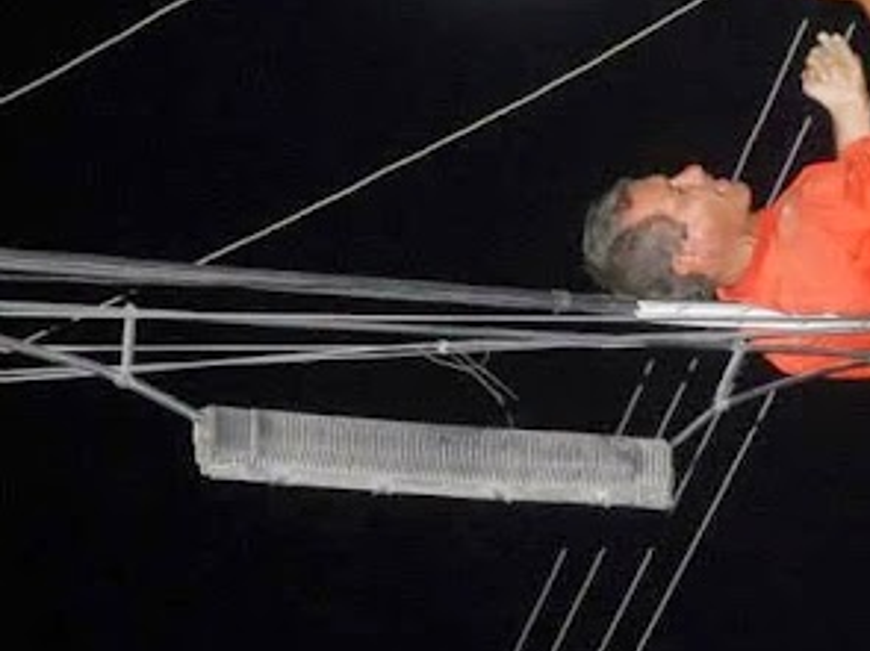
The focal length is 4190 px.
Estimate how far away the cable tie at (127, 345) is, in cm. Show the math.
Edge pixels: (130, 302), (127, 388)
Actual size: about 16.8 cm
Apparent size = sqrt((130 - 127)^2 + (388 - 302)^2) = 86 px
Distance from the camera = focal length * actual size / apparent size = 4190 * 16.8 / 86 = 818.5 cm
